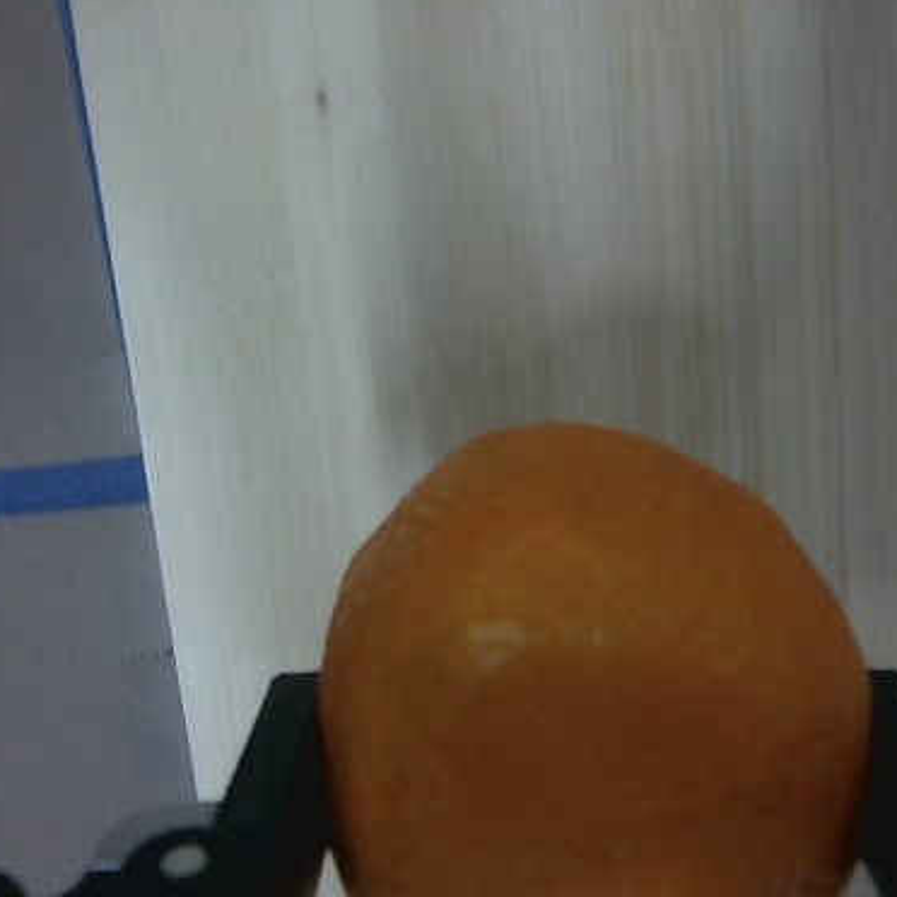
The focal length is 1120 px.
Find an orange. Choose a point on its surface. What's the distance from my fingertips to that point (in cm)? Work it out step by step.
Where the fingertips would meet: pixel (580, 723), depth: about 16.0 cm
Orange: pixel (596, 678), depth: about 13.3 cm
Ahead = object depth - fingertip depth = 13.3 - 16.0 = -2.7 cm
Right of the fingertips: about 0.0 cm
Down from the fingertips: about -1.5 cm
Straight-line distance = sqrt(ahead^2 + right^2 + down^2) = sqrt((-2.7)^2 + 0.0^2 + (-1.5)^2) = 3.1 cm
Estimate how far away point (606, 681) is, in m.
0.133
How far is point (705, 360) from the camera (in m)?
0.194
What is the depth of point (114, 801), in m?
0.242
